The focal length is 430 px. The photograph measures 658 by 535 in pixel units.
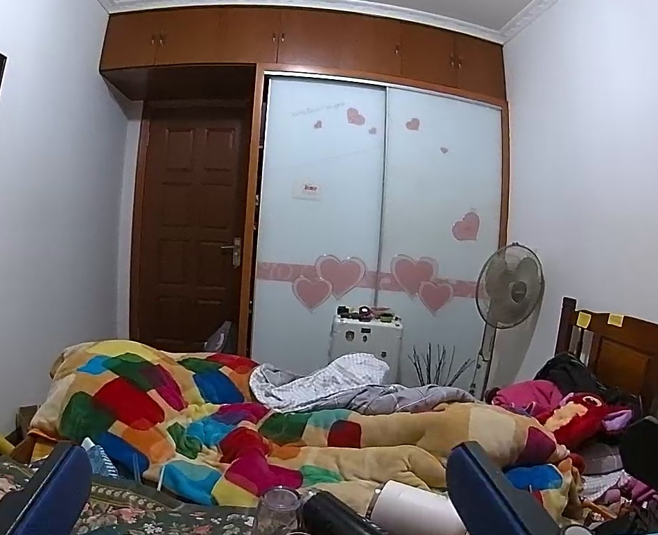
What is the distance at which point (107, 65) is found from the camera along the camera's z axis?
2.243m

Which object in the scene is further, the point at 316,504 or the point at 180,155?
the point at 180,155

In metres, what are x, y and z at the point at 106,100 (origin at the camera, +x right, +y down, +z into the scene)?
(-1.427, -1.168, 2.423)

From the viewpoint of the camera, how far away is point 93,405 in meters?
0.844

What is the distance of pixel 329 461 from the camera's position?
894mm

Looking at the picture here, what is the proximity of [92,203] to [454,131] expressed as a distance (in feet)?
7.553

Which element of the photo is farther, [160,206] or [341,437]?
[160,206]

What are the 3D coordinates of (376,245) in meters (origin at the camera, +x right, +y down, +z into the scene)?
(0.274, -0.131, 2.473)

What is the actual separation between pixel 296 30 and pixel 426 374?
7.329ft

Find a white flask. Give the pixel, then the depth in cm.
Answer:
[417, 516], 48.6 cm

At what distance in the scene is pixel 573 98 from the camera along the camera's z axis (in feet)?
5.770

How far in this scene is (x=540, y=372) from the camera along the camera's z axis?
1.648 m

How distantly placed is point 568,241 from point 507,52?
1421mm

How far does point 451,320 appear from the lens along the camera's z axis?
2508 millimetres

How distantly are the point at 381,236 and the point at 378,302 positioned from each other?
382mm

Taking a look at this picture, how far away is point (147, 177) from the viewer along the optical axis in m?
2.920

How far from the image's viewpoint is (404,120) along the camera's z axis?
2.459 meters

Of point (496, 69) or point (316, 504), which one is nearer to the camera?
point (316, 504)

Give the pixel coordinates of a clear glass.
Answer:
(274,513)

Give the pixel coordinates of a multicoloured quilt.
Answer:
(213,426)
